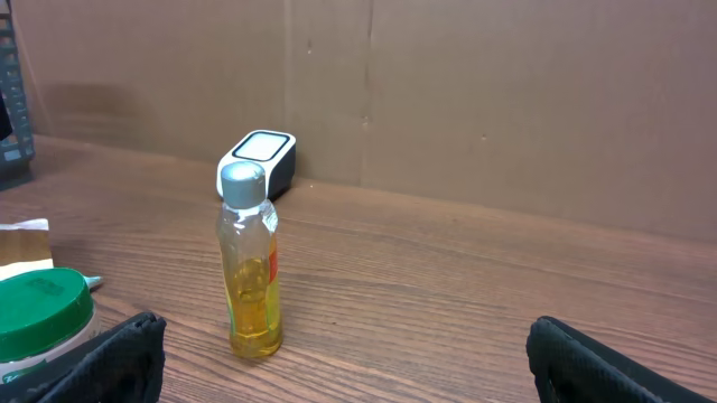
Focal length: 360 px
| the bottle located at x=248, y=223 breadth | 4 centimetres |
| the silver cap located at x=242, y=174 - width | 3 centimetres |
| the silver cap located at x=242, y=174 camera depth | 25 centimetres |
| the green-lidded jar located at x=48, y=317 camera range | 23 centimetres |
